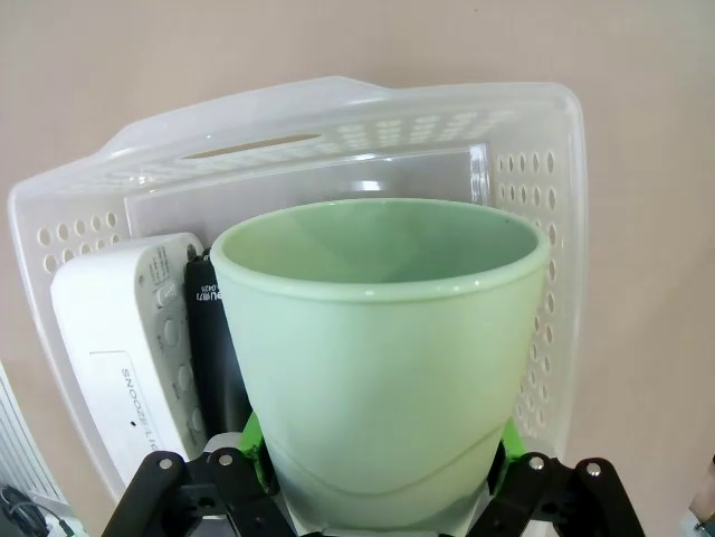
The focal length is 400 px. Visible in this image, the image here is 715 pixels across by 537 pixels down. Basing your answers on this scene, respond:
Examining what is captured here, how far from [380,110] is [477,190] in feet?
0.278

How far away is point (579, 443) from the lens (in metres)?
0.215

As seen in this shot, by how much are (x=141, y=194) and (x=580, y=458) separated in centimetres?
30.7

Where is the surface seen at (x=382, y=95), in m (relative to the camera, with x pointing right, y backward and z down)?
(0.007, -0.106, -0.052)

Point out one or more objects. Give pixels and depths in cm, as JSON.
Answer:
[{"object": "cup", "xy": [380, 337], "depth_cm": 6.2}]

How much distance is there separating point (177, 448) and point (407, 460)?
0.382 feet

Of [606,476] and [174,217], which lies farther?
[174,217]

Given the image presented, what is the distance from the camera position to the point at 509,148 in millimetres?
145

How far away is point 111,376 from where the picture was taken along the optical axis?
13.9 cm

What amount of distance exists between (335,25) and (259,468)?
186 mm

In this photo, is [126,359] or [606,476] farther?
[126,359]

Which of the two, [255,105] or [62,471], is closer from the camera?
[255,105]

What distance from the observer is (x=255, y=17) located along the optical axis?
167 millimetres

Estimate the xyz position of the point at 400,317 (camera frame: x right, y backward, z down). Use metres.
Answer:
(0.006, -0.060, 0.006)

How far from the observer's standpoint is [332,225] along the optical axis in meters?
0.127

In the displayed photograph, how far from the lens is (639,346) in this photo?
196mm

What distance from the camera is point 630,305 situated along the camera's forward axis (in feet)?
0.624

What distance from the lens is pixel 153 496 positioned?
0.080 meters
